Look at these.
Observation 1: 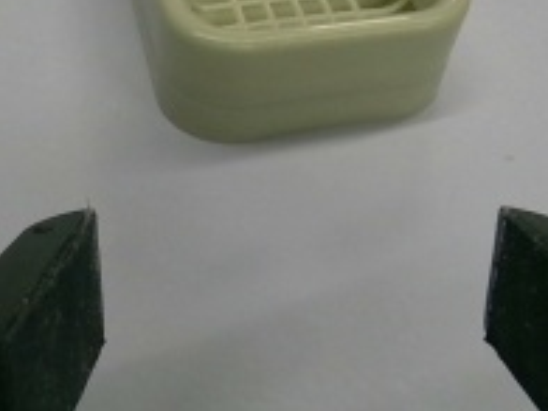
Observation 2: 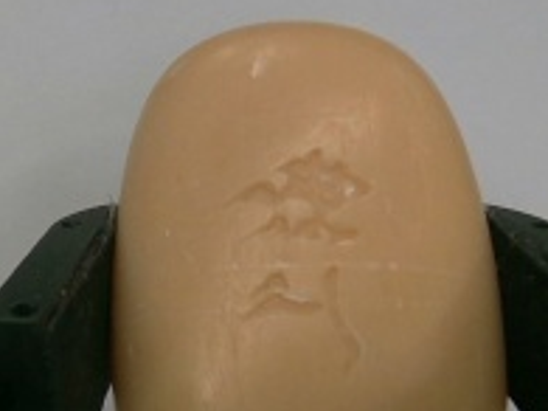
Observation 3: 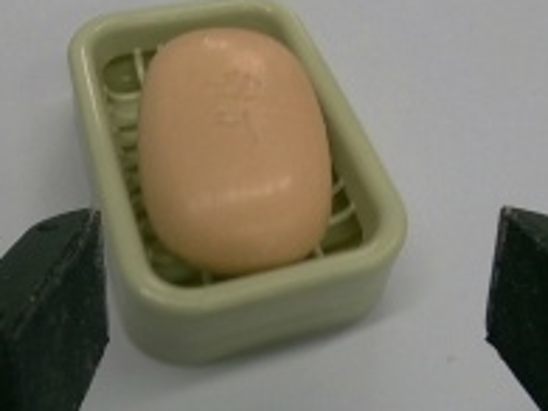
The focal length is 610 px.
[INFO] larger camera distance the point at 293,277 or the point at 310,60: the point at 310,60
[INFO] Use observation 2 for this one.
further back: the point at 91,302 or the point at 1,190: the point at 1,190
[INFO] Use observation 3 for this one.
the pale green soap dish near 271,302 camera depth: 16 centimeters
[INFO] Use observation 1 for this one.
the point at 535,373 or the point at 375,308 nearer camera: the point at 535,373
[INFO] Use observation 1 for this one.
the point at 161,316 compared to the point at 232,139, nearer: the point at 161,316
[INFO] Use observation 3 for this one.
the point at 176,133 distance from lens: 18 centimeters
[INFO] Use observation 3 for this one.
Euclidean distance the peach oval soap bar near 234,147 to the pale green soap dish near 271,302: 4 centimeters
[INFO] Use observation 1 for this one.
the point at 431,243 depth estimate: 16 centimeters
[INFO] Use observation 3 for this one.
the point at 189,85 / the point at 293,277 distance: 7 centimeters
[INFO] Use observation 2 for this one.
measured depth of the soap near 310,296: 8 centimeters
